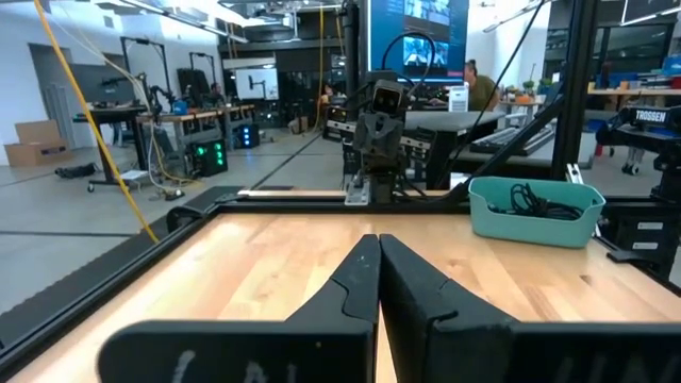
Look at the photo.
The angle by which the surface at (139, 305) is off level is 0 deg.
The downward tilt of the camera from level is 17 deg.
